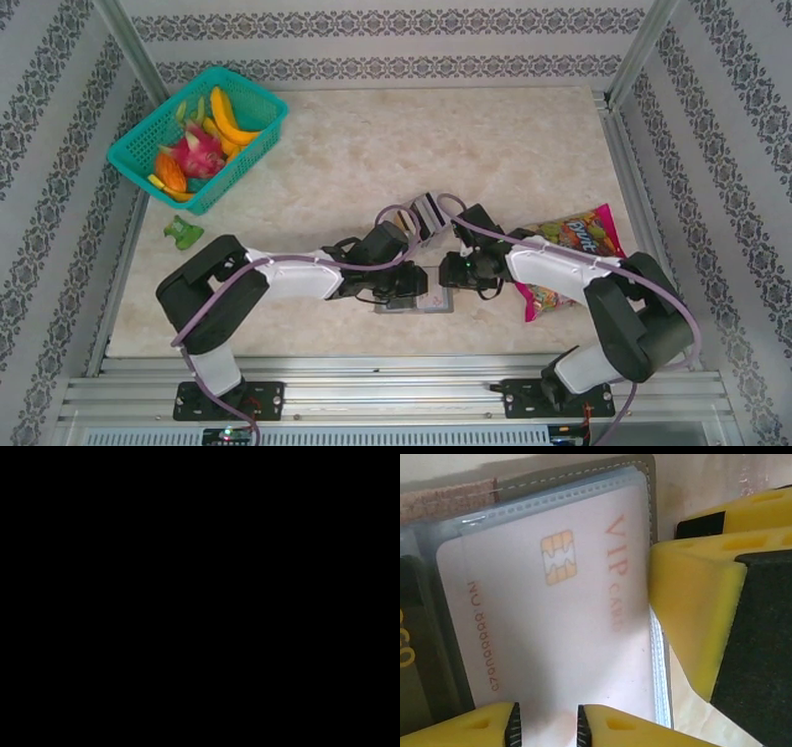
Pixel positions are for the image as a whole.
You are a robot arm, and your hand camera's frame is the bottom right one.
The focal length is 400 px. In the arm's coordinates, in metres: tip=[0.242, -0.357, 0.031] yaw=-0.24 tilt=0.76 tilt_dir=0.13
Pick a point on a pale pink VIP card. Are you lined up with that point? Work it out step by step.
Pale pink VIP card: pixel (553, 603)
Spot straight below the gripper: (531, 711)
Error right in the picture ≈ 0.005 m
Error up in the picture ≈ 0.027 m
Picture right, in the arm's axes = (cos(yaw), sin(yaw)) = (cos(-0.24), sin(-0.24)) = (0.971, -0.238)
Picture up, in the arm's axes = (-sin(yaw), cos(yaw)) = (0.238, 0.971)
Move = error right * picture right + error up * picture up = 0.005 * (0.971, -0.238) + 0.027 * (0.238, 0.971) = (0.011, 0.025) m
Target = tip + move = (0.242, -0.357) + (0.011, 0.025) = (0.253, -0.332) m
Length of the move = sqrt(0.011^2 + 0.025^2) = 0.027 m
Lined up (within 0.02 m)? 0.027 >= 0.02, so no
